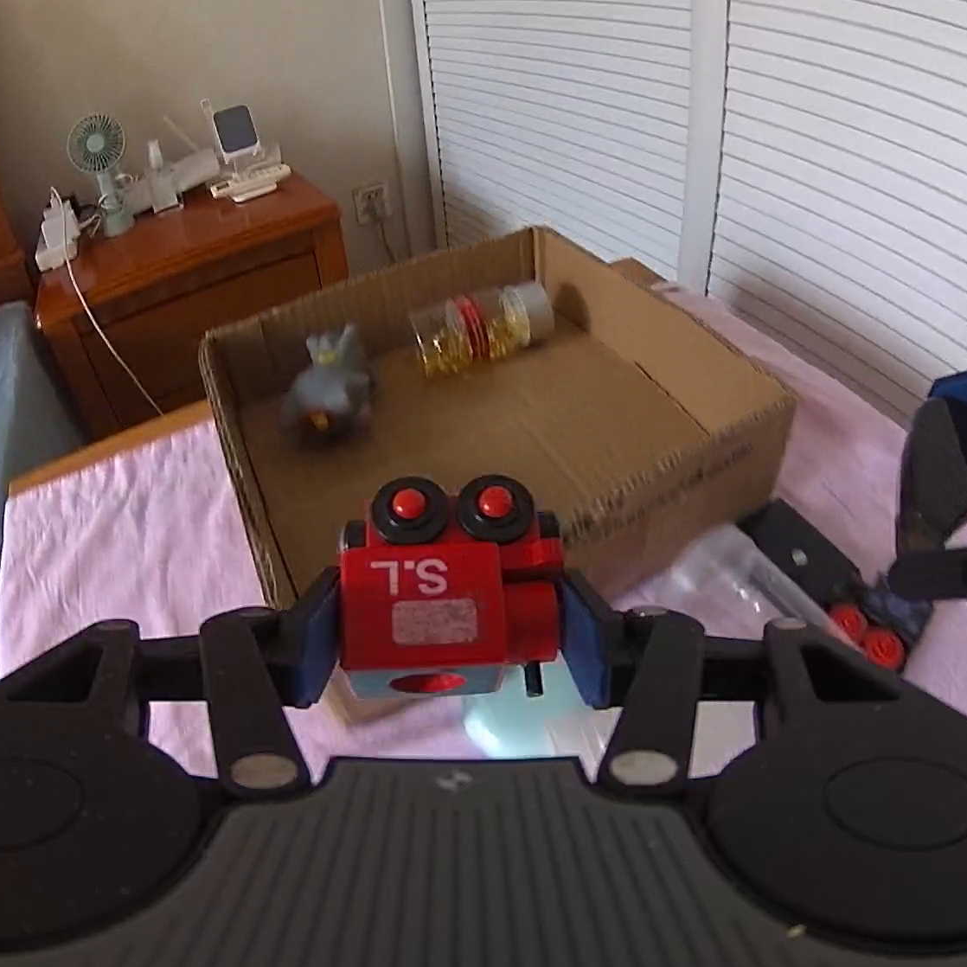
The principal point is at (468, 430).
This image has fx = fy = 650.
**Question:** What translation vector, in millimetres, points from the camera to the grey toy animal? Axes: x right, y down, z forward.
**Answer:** (-68, -18, 349)

